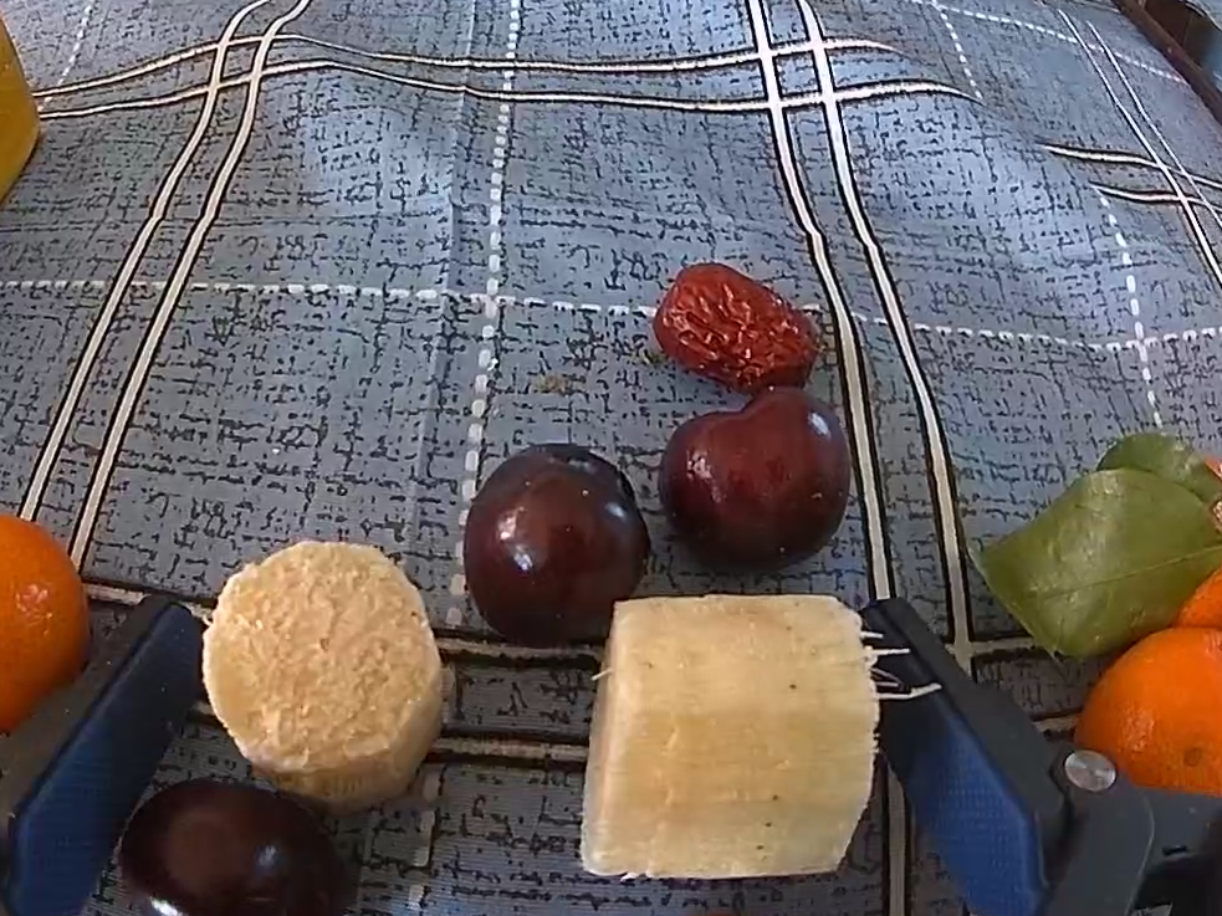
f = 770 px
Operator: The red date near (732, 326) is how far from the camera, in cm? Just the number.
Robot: 12.8
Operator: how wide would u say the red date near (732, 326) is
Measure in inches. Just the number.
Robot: 0.8
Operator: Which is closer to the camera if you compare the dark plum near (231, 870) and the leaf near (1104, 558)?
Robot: dark plum
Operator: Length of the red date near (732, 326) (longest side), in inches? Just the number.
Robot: 1.2
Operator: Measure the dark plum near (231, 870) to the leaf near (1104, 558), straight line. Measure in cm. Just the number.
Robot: 12.9
